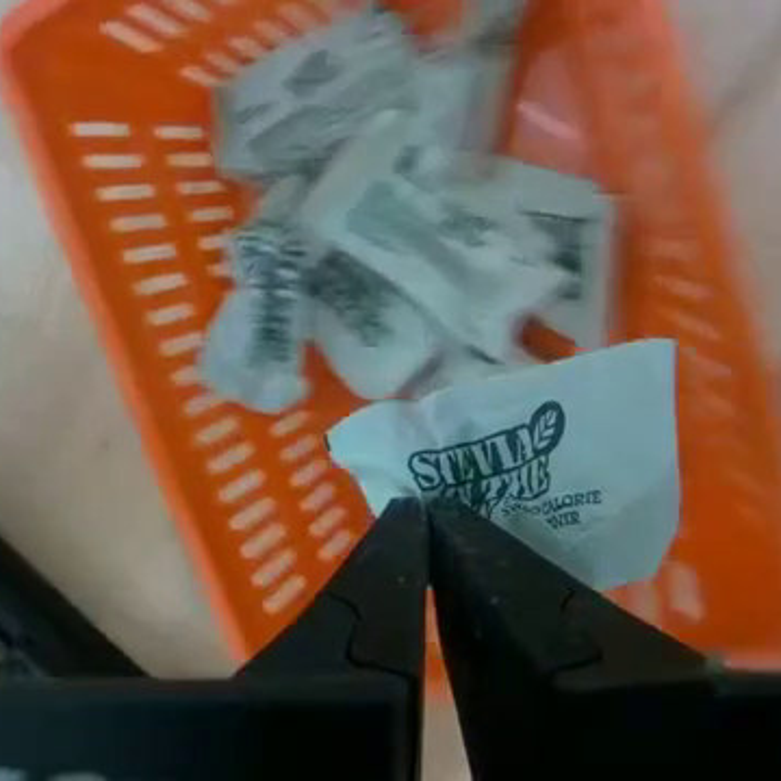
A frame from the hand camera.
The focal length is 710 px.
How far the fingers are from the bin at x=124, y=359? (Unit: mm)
approx. 75 mm
